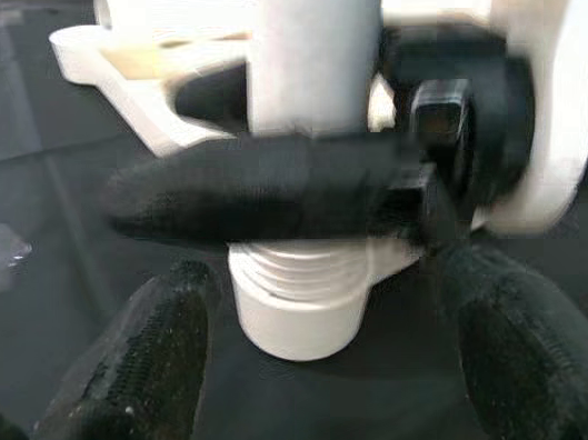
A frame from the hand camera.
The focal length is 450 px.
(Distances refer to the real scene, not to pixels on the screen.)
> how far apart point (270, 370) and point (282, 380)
0.007 m.
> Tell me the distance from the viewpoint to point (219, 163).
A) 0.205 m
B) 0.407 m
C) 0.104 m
C)
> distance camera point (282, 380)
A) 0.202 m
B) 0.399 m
A)
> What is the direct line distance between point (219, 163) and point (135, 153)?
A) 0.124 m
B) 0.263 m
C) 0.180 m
B)
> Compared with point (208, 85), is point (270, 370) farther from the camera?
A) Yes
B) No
A)
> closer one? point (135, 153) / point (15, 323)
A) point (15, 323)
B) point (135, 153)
A)
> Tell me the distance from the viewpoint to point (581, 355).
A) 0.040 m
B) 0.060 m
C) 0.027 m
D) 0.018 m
B)
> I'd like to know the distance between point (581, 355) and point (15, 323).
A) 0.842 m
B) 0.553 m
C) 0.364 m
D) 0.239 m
D)
